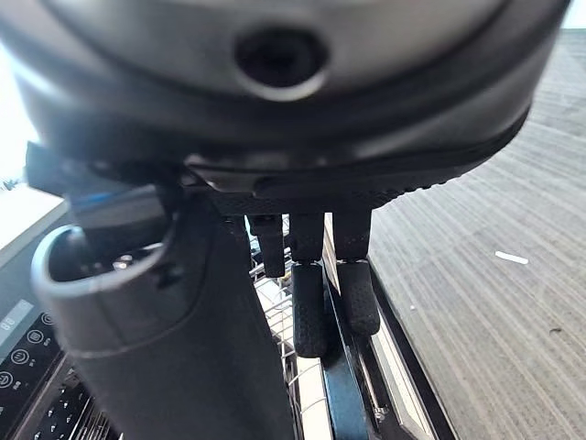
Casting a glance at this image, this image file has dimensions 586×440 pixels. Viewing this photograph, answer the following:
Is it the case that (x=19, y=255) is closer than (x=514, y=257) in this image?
Yes

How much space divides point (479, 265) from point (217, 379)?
32.12 inches

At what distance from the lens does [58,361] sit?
0.284m

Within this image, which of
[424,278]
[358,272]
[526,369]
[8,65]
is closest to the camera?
[8,65]

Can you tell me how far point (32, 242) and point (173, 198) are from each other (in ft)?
1.132

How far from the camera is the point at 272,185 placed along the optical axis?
0.210ft

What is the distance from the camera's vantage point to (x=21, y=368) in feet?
0.833

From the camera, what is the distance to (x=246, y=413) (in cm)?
6.7

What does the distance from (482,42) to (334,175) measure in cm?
3.3

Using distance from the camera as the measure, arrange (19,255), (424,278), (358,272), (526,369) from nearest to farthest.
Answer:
(358,272), (19,255), (526,369), (424,278)

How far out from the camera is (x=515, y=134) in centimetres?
6.2

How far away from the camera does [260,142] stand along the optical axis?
0.172 feet

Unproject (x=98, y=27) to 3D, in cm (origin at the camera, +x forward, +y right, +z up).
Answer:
(3.9, -2.8, 2.9)

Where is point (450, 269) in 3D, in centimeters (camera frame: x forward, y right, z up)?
(74.8, 42.9, -10.6)

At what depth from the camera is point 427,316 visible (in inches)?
27.79

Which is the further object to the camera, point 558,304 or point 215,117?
point 558,304

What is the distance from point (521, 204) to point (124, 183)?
954mm

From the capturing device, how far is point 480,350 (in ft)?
1.934

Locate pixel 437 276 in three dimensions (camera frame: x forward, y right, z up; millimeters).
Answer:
(757, 399, -127)

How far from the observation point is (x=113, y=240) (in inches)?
2.05

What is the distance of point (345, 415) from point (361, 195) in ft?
0.242

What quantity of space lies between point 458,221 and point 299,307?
0.864m

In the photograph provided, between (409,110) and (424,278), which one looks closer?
(409,110)
